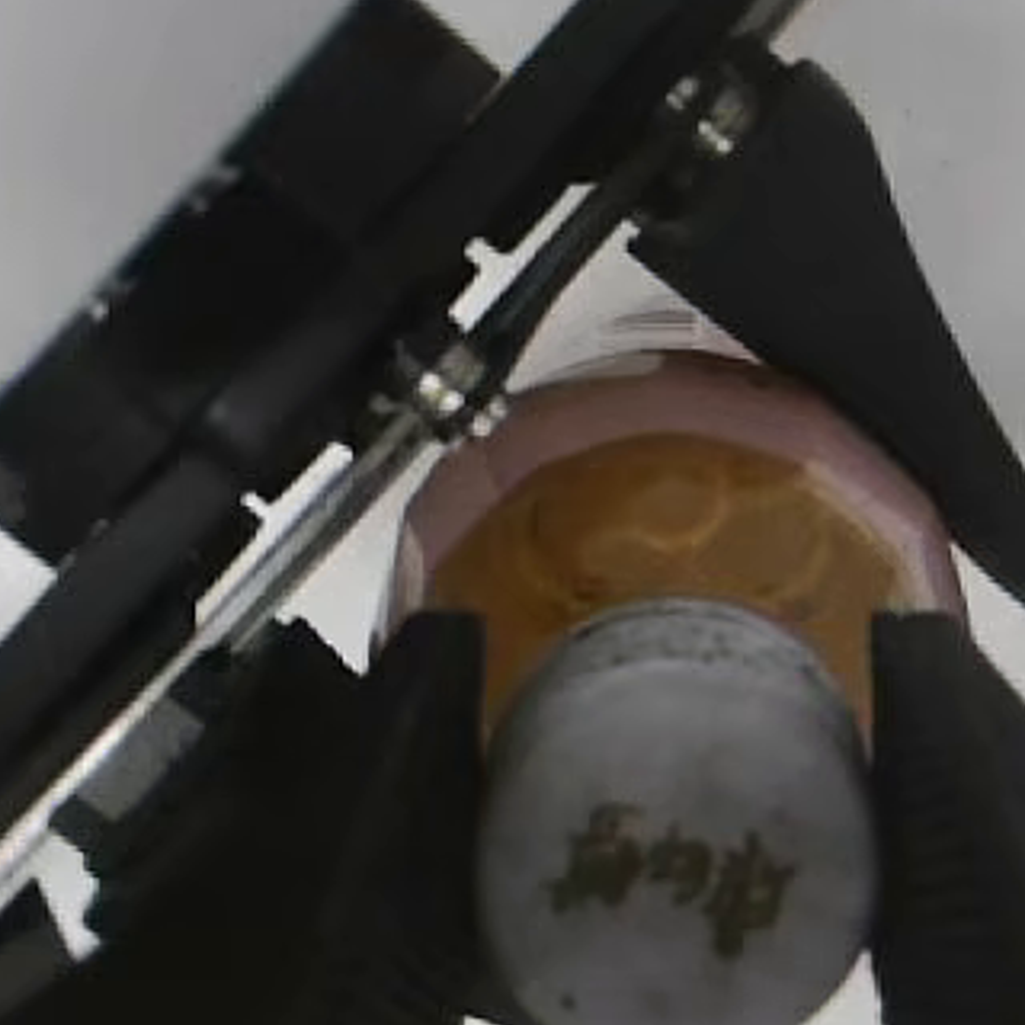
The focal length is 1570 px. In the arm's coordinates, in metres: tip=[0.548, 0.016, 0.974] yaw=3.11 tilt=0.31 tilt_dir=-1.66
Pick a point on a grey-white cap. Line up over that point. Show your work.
Grey-white cap: at (671, 834)
Where the gripper would land: (684, 738)
Gap right in the picture ≈ -0.002 m
Gap up in the picture ≈ -0.002 m
Picture right, in the arm's axes = (cos(yaw), sin(yaw)) = (cos(3.11), sin(3.11)) = (-1.000, 0.032)
Picture up, in the arm's axes = (-sin(yaw), cos(yaw)) = (-0.032, -1.000)
Move = gap right * picture right + gap up * picture up = -0.002 * (-1.000, 0.032) + (-0.002) * (-0.032, -1.000) = (0.002, 0.002) m
Target = tip + move = (0.548, 0.016) + (0.002, 0.002) = (0.550, 0.018) m
Length of the move = sqrt(0.002^2 + 0.002^2) = 0.003 m
Already lined up (within 0.02 m)? 0.003 < 0.02, so yes
